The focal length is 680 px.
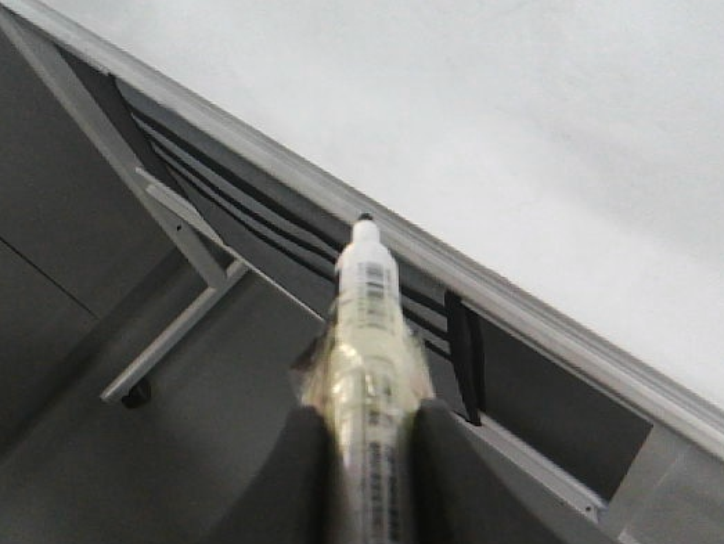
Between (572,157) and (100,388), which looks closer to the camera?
(572,157)

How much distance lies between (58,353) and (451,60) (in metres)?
1.192

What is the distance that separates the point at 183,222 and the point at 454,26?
2.884 feet

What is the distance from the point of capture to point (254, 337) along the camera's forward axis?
133.1 centimetres

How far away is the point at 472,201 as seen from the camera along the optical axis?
0.311 m

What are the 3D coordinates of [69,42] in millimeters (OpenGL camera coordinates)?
(-202, 159, -477)

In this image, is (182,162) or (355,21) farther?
(182,162)

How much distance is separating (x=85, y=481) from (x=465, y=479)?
134.2cm

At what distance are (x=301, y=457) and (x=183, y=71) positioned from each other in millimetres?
367

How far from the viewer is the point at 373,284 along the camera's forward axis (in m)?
0.134

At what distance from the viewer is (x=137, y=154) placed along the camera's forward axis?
0.906 meters

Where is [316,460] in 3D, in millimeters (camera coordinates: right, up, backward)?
(-6, -26, -93)

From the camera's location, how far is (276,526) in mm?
78

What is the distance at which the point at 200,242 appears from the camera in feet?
3.849

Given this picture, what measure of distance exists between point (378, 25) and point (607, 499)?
48.3 cm

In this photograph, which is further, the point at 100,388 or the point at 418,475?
the point at 100,388

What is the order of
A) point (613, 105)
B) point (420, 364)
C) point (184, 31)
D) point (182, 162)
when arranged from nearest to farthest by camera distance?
point (420, 364) < point (613, 105) < point (184, 31) < point (182, 162)

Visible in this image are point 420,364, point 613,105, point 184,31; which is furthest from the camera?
point 184,31

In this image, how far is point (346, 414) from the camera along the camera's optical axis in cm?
10.5

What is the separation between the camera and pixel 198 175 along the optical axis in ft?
2.104

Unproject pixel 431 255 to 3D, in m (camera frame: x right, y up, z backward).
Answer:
(0.034, 0.008, -0.336)

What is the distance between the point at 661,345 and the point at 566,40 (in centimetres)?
12.6

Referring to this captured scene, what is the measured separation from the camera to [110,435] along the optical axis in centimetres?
130.1
